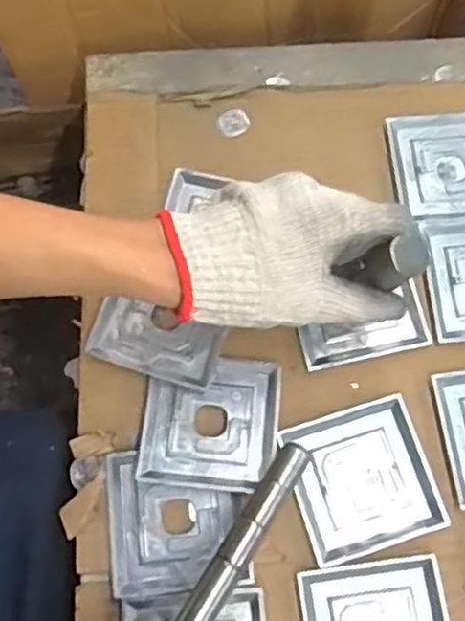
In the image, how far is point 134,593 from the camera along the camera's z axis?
17.31 inches

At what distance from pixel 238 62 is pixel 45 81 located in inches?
7.30

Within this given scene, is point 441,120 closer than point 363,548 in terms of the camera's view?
No

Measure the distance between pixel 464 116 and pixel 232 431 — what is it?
0.304m

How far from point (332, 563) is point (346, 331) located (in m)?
0.155

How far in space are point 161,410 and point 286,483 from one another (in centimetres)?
10.2

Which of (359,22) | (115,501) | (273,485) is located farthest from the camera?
(359,22)

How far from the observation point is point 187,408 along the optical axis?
18.45 inches

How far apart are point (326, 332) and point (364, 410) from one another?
2.36 inches

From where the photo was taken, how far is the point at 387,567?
0.448m

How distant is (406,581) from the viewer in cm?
44.6

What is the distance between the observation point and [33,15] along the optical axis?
1.810 ft

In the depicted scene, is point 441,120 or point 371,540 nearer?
point 371,540

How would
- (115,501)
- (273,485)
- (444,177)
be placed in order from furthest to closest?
(444,177), (115,501), (273,485)

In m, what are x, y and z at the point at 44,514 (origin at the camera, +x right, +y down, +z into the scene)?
(-0.134, 0.145, 0.493)

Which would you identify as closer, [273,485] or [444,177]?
[273,485]

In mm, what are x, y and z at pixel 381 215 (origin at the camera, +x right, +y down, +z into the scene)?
(85, -54, 392)

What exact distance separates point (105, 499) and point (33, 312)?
2.526 feet

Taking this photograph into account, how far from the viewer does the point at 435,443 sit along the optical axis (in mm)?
469

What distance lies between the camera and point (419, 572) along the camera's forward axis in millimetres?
448

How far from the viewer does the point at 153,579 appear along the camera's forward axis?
1.454 feet

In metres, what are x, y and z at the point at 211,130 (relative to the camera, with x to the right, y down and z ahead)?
(-0.016, -0.142, 0.536)

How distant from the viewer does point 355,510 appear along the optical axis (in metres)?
0.459
